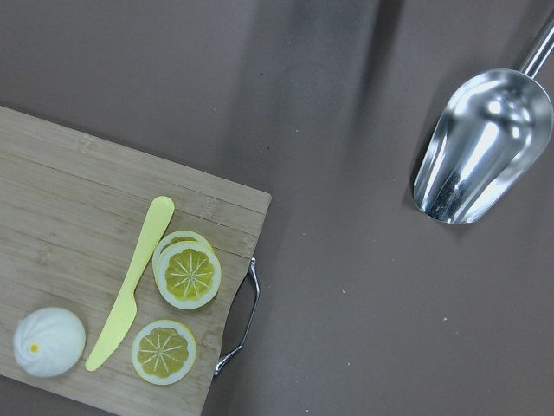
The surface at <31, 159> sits 38.3 centimeters from the camera.
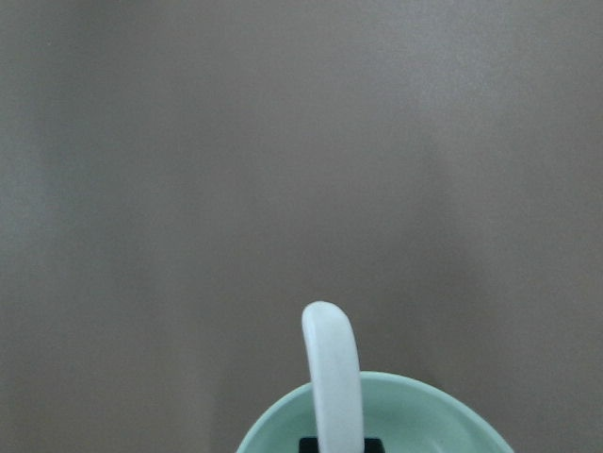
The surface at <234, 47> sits 29.1 centimeters from the camera.
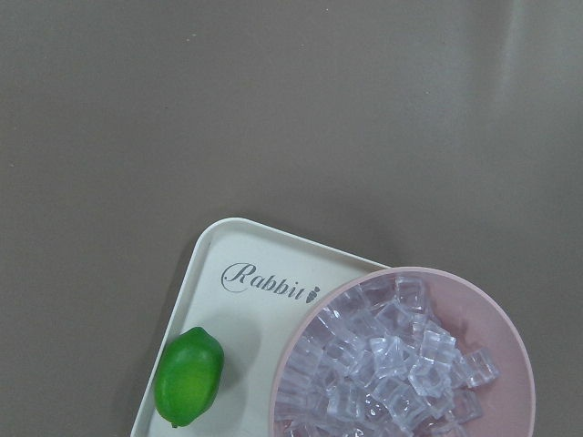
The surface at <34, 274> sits 33.3 centimeters from the camera.
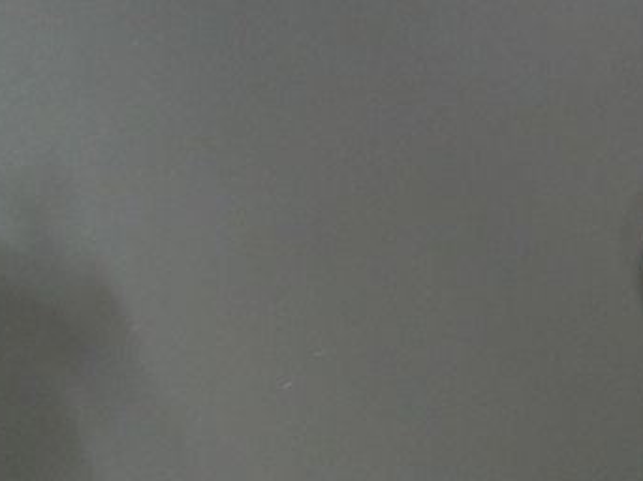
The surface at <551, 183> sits 38.3 centimeters from the camera.
